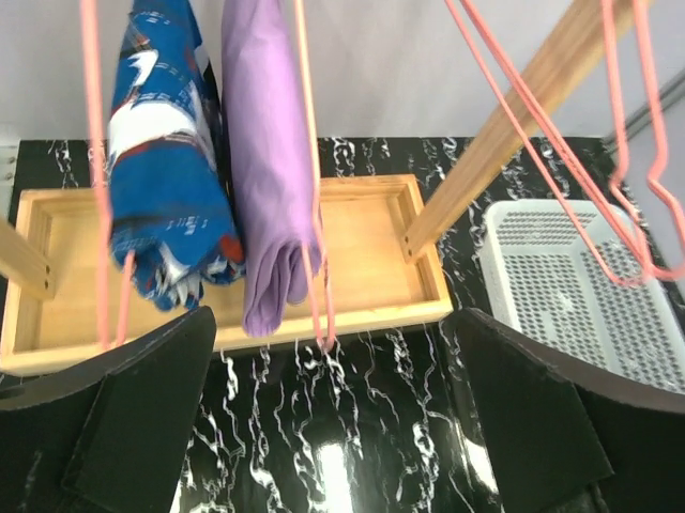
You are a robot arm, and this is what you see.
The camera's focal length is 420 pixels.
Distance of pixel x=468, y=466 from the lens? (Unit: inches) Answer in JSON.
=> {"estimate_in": 22}
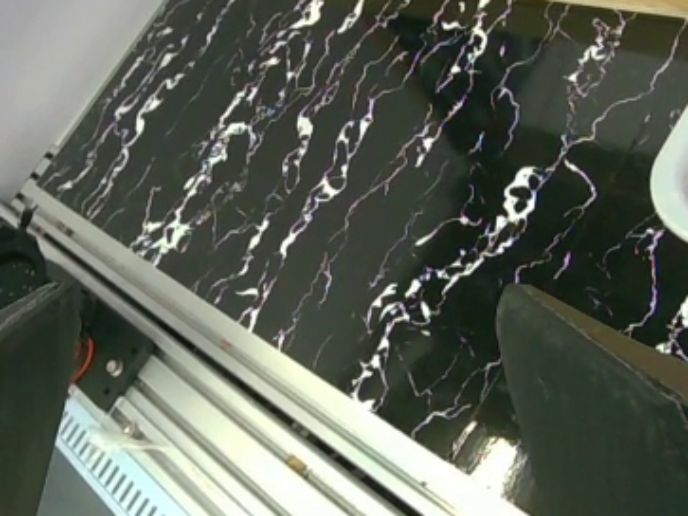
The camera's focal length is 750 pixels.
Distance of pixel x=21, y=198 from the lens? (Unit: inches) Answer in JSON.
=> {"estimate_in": 33}
